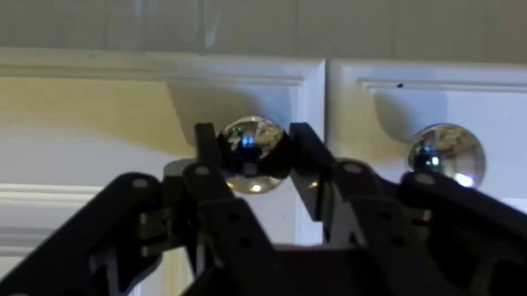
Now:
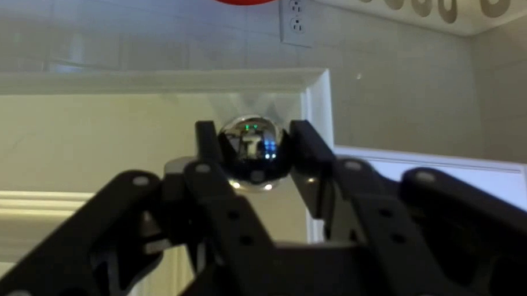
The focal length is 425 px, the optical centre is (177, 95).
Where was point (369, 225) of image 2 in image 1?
on the gripper
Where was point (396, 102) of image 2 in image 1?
out of view
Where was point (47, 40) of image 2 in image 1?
out of view
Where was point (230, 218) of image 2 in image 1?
on the gripper
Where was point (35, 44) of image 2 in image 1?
out of view
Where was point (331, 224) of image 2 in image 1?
on the gripper
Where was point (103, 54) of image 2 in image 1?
out of view
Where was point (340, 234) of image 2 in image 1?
on the gripper
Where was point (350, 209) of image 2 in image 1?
on the gripper
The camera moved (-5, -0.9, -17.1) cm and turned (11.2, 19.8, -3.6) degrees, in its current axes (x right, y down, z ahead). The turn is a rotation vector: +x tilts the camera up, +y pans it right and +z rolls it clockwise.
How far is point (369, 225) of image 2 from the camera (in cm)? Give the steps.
In image 1: it moves with the camera, so can't triangulate
Estimated depth ≈ 9.3 cm
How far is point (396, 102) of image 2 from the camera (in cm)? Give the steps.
In image 1: out of view, so can't triangulate
Estimated depth ≈ 90.0 cm
